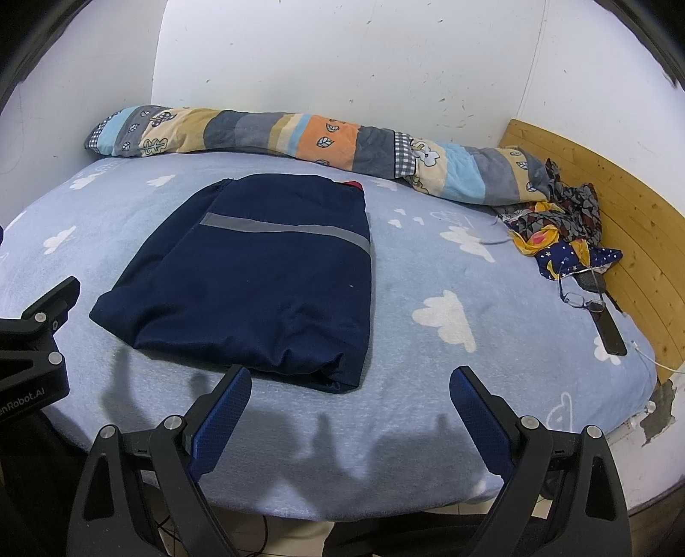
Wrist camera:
Prompt: From the viewpoint of this shot, is the bed seen at <428, 419> under 0.5 m away? (yes/no)
Response: yes

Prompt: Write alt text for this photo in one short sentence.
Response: Robot grippers face a folded navy garment with a grey stripe on a light blue bedspread.

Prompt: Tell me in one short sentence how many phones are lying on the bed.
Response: There is one phone on the bed.

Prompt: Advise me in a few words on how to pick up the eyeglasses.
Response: Gently, without touching the lenses.

